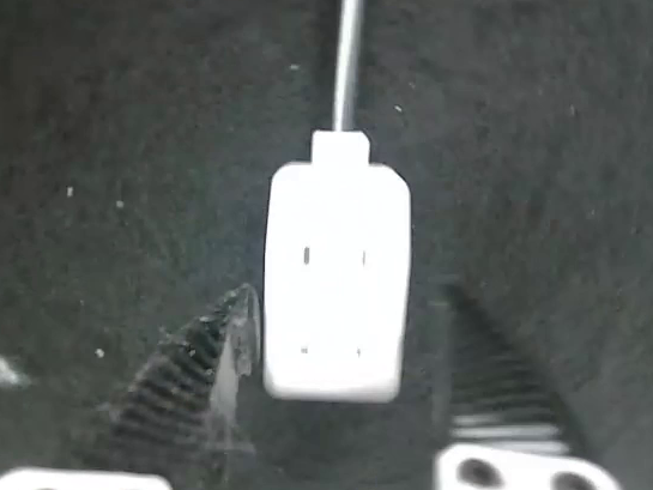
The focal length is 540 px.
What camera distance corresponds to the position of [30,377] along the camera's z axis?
0.133m

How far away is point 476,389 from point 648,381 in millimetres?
123

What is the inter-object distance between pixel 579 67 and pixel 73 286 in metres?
0.136

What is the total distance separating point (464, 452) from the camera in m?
0.082

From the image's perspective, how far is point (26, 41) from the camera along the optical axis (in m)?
0.108

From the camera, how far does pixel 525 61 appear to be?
0.136 m

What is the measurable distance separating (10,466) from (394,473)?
108mm

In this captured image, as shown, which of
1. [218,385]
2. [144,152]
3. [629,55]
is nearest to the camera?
[218,385]

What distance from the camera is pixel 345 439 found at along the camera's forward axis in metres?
0.162

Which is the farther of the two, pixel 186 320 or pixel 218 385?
pixel 186 320

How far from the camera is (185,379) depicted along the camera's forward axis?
0.320 ft

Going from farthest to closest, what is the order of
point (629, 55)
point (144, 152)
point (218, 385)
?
point (629, 55)
point (144, 152)
point (218, 385)

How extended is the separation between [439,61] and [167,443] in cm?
10.1

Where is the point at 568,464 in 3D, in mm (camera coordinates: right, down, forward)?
(34, 31, 80)

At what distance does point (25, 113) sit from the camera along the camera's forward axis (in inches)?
4.42

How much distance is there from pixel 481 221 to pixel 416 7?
5.8cm

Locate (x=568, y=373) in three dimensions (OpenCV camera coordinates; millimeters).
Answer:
(76, 40, 176)

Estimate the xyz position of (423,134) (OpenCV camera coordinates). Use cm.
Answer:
(2.4, -2.8, 13.6)

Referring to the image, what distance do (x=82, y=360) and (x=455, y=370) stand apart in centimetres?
9.1

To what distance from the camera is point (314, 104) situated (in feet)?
0.414

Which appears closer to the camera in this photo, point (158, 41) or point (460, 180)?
point (158, 41)

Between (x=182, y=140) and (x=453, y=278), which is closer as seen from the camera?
(x=182, y=140)

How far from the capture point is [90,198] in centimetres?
12.1
